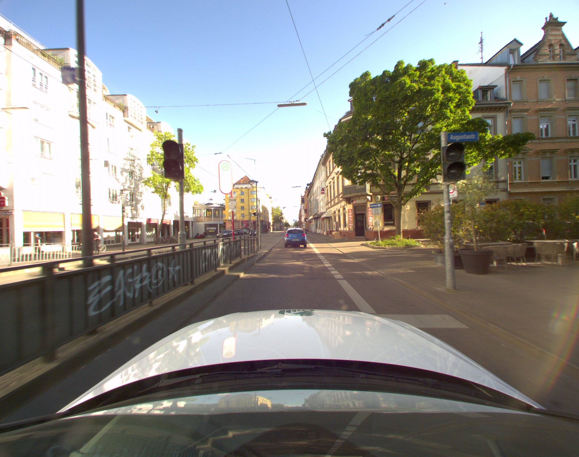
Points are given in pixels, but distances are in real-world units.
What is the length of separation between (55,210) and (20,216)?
7.93ft

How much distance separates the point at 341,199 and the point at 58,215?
26.3 m

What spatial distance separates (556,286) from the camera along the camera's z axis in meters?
4.63

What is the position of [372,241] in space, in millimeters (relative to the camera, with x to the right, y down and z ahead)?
(5984, 1086, 16320)

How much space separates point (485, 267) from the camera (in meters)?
6.11

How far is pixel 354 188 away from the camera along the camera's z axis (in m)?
19.9

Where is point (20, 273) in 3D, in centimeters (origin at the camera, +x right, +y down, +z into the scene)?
(-1035, 172, 821)

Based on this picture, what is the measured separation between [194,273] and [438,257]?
26.0ft

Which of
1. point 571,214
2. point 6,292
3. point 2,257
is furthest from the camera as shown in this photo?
point 2,257

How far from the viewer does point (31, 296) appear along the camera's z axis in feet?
6.52

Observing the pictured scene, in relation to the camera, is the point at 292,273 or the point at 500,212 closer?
the point at 292,273

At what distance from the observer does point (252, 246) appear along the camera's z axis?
11665 millimetres

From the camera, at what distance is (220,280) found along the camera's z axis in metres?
5.95

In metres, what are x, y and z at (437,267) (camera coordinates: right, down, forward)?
(4.87, 1.34, 7.30)

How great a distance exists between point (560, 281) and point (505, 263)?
2751 mm

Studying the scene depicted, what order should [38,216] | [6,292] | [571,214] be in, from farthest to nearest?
1. [38,216]
2. [571,214]
3. [6,292]

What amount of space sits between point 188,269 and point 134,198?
96.5 feet

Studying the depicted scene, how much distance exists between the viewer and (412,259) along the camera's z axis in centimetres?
923

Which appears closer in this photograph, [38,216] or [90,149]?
[90,149]

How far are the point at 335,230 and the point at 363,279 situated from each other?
20.9m

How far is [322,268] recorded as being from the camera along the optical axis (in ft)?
26.9

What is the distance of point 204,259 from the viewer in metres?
5.69
